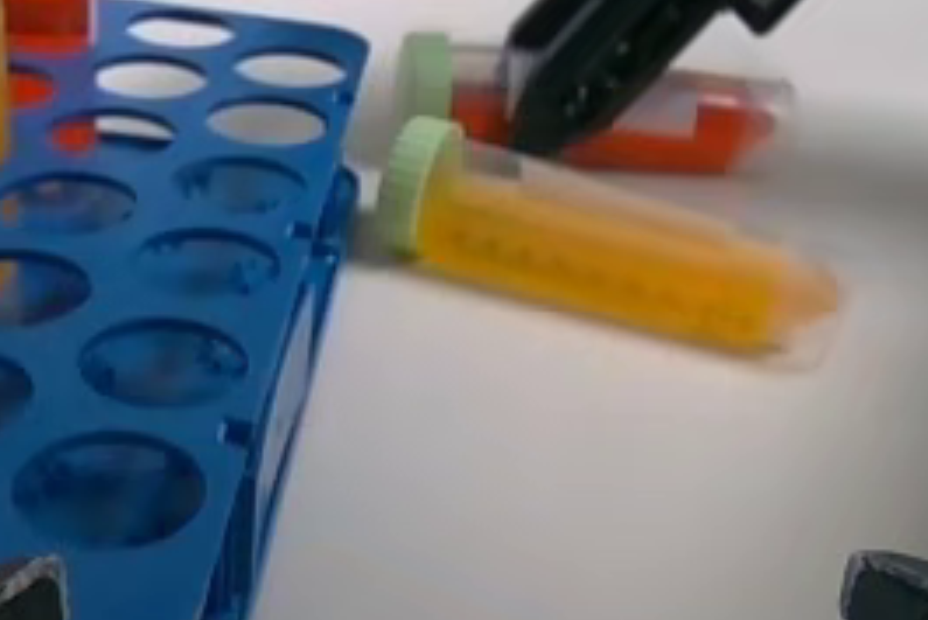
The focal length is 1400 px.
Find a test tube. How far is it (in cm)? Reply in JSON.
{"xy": [516, 225], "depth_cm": 34.2}
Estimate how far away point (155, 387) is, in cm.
23.9
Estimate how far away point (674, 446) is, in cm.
29.9
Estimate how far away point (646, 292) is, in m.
0.33
